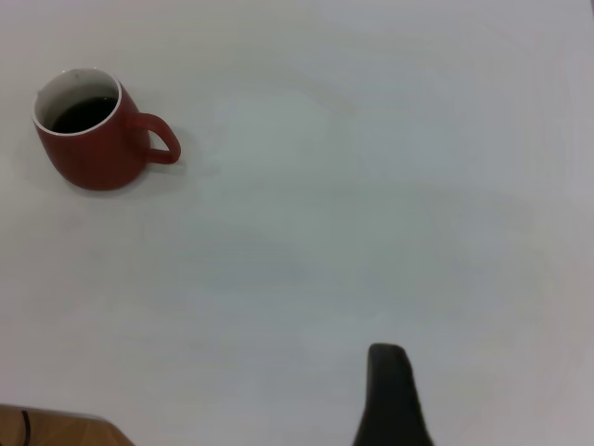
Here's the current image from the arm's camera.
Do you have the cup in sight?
Yes.
